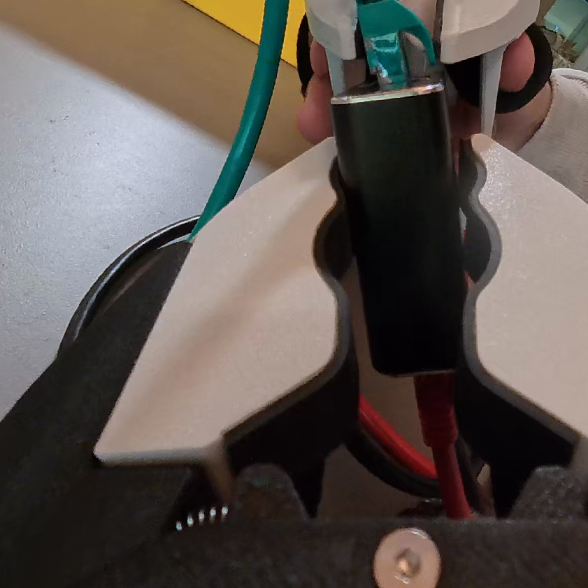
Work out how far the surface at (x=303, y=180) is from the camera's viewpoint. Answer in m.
0.109 meters.
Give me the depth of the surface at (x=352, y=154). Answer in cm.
10.1 centimeters.
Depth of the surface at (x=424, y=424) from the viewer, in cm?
12.9 centimeters.
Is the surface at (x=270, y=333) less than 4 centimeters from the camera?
No.
